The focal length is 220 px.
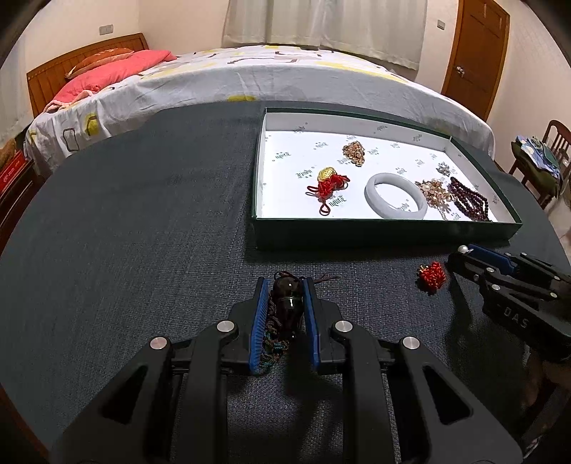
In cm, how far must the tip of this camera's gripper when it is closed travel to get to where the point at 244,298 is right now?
2.8

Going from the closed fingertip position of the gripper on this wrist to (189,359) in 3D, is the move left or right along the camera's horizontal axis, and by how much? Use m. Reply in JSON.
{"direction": "left", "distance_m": 0.032}

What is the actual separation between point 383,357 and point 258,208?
128mm

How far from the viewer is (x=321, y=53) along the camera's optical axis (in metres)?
1.001

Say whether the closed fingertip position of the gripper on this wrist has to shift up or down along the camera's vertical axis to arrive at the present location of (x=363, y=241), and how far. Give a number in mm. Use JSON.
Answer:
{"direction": "up", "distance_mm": 27}

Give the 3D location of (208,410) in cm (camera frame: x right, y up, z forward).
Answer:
(-1.9, -4.4, 3.8)

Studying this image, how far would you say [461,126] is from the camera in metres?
0.449

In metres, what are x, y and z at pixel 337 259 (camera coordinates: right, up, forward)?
(0.038, -0.021, 0.158)

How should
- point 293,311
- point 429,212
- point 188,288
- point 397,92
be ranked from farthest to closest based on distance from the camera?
1. point 397,92
2. point 429,212
3. point 188,288
4. point 293,311

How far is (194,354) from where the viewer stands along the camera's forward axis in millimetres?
57

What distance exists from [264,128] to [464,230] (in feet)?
0.839

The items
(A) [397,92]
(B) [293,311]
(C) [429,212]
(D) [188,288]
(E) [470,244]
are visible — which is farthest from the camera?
(A) [397,92]

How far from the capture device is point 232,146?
25.6 centimetres

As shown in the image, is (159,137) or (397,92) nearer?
(159,137)

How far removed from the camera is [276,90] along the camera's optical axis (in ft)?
1.497

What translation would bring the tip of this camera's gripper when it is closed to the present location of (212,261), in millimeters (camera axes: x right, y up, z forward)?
(-53, 12, 21)

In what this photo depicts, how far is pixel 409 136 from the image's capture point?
0.961 ft

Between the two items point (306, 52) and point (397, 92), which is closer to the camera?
point (397, 92)

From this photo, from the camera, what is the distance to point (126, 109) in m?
0.452

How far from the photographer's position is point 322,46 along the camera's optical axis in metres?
1.282

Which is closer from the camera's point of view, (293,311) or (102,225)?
(293,311)

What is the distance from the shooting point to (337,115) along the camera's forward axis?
0.274 m

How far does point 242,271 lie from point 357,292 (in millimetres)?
80

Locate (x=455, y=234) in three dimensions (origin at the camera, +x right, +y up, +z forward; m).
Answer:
(0.152, -0.004, 0.154)

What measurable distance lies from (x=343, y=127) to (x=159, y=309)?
30.9 cm

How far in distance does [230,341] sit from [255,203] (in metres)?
0.098

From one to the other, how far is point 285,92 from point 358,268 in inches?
18.71
